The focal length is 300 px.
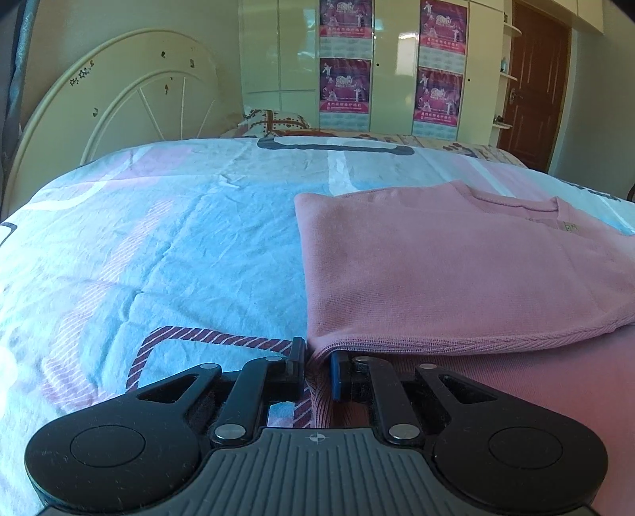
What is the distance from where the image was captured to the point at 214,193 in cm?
28.6

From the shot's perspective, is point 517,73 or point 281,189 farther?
point 517,73

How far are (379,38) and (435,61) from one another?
46.1 cm

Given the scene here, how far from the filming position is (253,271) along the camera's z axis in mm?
203

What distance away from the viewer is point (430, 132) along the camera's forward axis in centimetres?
205.8

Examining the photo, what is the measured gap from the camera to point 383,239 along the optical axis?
20.5 cm

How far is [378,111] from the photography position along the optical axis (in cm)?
197.7

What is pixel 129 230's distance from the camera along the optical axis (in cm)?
23.3

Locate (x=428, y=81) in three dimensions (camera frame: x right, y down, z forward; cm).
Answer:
(83.0, -146.4, 179.1)

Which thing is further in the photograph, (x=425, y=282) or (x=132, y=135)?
(x=132, y=135)

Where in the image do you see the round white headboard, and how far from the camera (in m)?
(119, 99), 0.657 m

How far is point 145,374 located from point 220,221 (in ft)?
0.49

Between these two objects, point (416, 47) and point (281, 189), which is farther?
point (416, 47)

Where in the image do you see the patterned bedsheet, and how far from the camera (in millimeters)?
(159, 258), 209 millimeters

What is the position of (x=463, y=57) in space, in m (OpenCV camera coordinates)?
(1.109, -1.664, 1.618)

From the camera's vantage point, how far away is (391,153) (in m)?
0.40

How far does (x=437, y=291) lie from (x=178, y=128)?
1.27 meters

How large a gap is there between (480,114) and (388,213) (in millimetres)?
2451

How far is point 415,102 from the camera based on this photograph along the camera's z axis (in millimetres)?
1911
